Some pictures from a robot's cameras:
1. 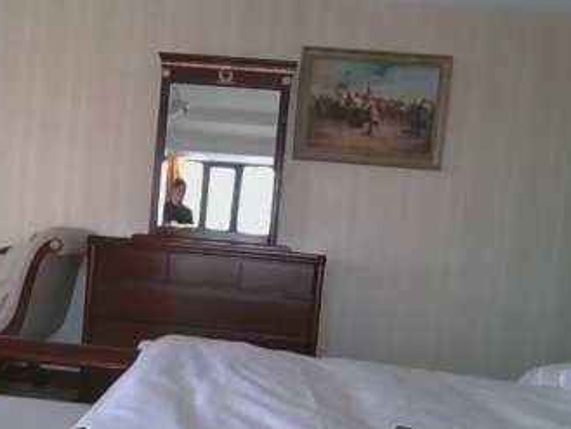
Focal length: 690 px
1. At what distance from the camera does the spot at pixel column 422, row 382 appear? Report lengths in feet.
5.2
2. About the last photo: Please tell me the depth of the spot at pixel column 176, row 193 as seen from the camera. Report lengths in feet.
12.4
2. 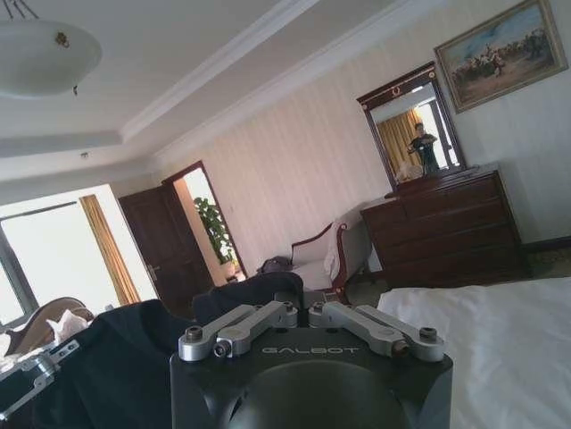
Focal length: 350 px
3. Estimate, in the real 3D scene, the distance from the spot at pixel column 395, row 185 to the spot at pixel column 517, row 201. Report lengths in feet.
3.5
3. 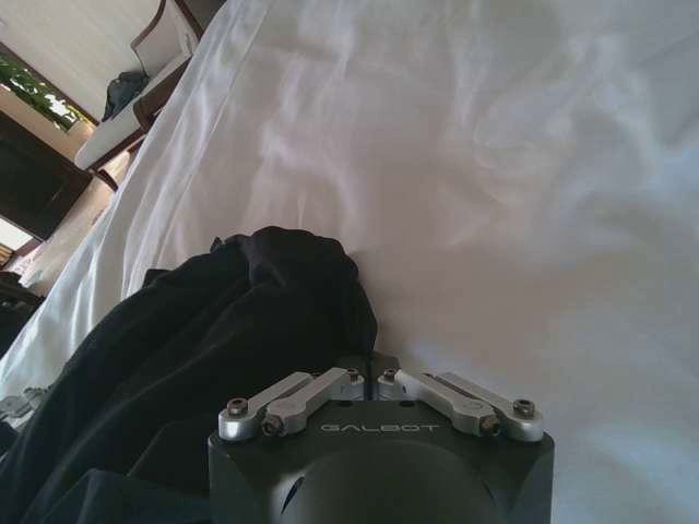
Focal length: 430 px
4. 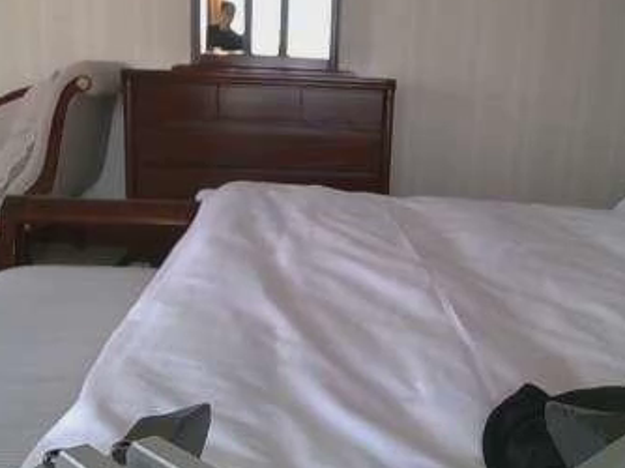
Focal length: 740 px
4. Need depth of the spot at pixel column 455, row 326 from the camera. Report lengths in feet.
2.8
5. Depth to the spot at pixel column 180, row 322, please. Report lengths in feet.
2.8
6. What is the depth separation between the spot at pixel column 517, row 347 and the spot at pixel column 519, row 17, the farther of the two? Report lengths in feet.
9.2
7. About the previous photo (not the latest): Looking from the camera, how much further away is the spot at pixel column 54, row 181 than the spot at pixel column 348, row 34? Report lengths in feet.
12.6
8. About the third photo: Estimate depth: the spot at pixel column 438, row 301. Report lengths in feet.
0.7
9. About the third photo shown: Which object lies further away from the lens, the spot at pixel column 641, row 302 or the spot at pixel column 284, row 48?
spot at pixel column 284, row 48
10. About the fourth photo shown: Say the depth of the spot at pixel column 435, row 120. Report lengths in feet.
12.2
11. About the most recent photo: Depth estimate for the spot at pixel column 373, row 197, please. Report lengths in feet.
5.6
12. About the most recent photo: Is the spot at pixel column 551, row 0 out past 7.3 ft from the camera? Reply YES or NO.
YES
